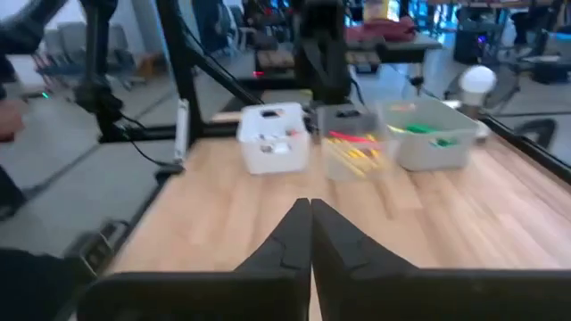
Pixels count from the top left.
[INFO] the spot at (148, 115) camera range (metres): 3.45
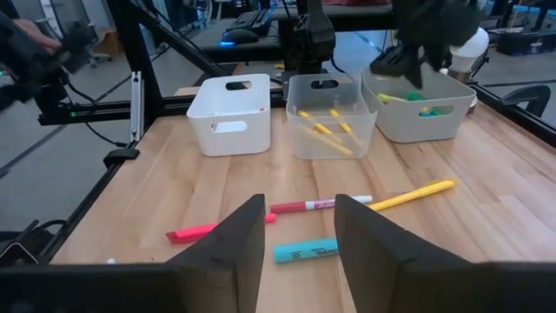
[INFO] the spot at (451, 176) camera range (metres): 0.40
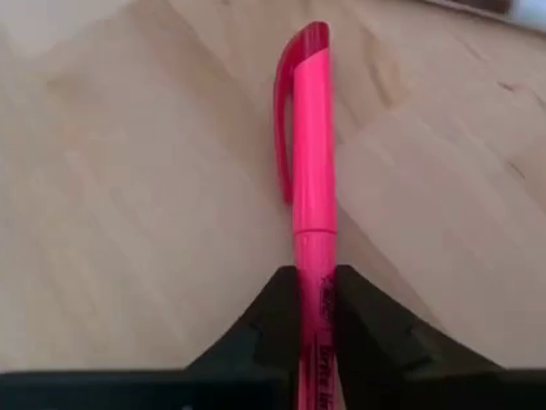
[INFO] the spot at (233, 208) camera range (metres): 0.09
